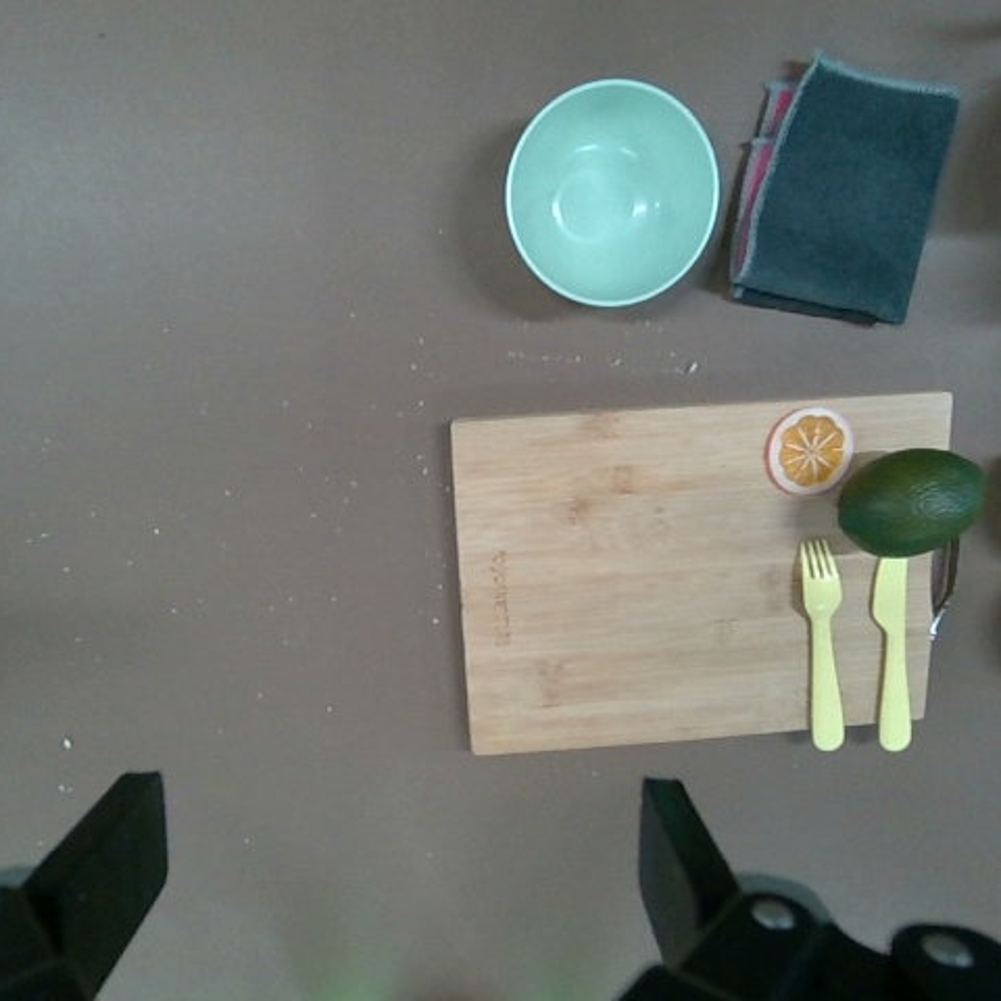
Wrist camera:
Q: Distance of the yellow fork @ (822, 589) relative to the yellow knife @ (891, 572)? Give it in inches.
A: 2.0
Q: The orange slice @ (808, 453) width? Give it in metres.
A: 0.055
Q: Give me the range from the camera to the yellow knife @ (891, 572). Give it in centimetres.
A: 54.3
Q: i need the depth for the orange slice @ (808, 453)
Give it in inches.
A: 20.5
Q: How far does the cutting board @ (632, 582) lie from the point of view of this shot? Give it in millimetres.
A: 540
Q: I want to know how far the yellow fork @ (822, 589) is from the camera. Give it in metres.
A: 0.535
